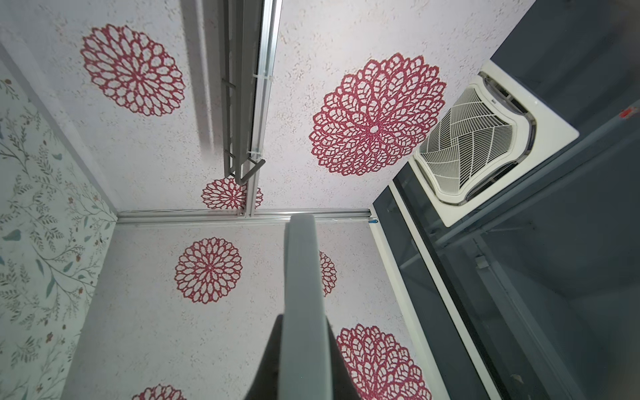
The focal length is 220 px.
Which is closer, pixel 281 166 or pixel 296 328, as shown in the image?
pixel 296 328

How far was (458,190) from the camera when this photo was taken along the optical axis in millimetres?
1793

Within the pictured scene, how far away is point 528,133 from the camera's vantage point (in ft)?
4.430

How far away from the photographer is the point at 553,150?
1.264 m

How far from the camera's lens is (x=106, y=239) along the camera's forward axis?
63.9 cm

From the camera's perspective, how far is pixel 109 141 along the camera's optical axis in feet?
1.808

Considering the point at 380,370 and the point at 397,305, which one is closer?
the point at 380,370

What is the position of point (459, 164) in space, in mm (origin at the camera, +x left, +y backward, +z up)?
(-1258, -1766, 254)

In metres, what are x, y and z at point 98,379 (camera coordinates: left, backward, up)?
(0.491, -0.544, -0.415)

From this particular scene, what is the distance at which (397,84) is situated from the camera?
54.8cm

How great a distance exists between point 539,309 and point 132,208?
8.732ft

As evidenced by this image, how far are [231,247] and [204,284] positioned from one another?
5.49 inches

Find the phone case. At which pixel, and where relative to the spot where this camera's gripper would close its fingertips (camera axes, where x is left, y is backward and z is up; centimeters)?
(301, 295), offset (-0.1, 2.2, 2.2)

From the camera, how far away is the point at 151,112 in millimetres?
512

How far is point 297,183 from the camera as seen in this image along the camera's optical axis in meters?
0.792

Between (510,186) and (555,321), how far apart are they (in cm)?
106.7

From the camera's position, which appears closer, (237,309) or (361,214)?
(237,309)

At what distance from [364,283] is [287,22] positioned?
0.786 meters
